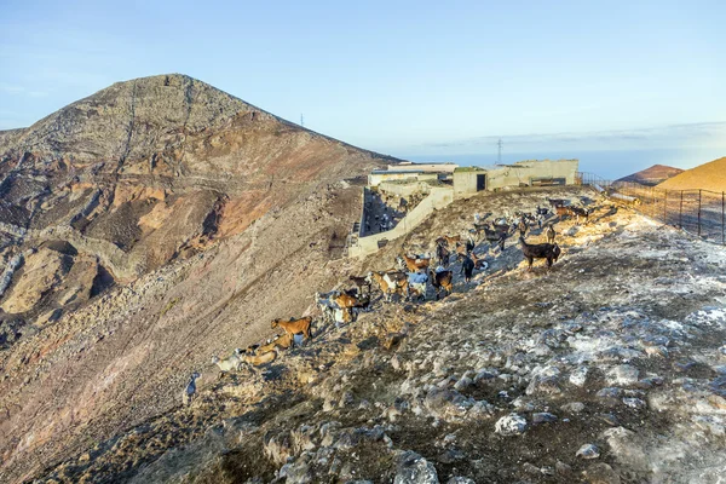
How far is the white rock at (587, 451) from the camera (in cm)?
539.3
